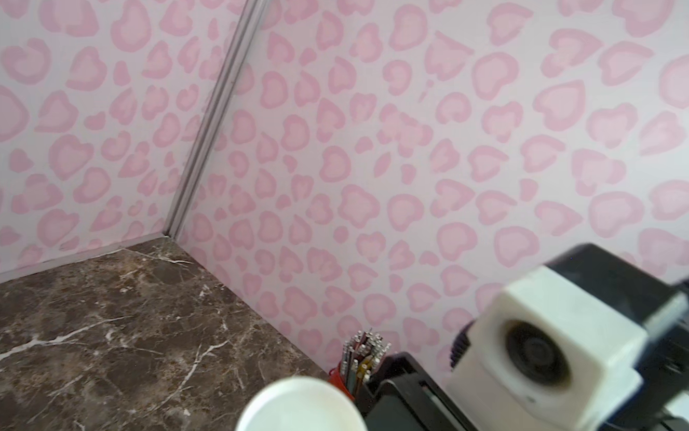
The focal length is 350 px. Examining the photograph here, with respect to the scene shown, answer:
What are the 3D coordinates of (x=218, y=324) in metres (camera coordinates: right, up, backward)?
(-0.258, -0.206, -0.664)

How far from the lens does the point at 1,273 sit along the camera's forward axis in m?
0.494

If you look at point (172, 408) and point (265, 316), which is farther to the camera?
point (265, 316)

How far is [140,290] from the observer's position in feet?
2.021

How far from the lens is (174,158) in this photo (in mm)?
747

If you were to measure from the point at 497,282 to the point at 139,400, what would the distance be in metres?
0.640

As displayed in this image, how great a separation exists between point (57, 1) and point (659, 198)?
0.905 m

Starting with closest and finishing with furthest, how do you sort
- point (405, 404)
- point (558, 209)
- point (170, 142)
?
point (405, 404) < point (558, 209) < point (170, 142)

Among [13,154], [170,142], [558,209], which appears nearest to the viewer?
[13,154]

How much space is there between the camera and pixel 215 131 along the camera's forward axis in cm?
78.4

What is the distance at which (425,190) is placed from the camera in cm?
71.0

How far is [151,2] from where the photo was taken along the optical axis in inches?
20.80

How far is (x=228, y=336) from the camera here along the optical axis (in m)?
0.652

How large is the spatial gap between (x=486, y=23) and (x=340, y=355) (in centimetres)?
67.0

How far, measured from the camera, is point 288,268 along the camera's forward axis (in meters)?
0.802

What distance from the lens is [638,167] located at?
62.7 centimetres

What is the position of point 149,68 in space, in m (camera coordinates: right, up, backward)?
(-0.341, 0.238, -0.579)

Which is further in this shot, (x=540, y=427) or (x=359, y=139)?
(x=359, y=139)

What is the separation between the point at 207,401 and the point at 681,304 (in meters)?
0.568

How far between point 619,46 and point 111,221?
3.058 feet

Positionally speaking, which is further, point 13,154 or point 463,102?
point 463,102

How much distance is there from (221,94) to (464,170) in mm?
524

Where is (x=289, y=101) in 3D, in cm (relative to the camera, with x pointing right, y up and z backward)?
(-12.3, 22.4, -74.9)
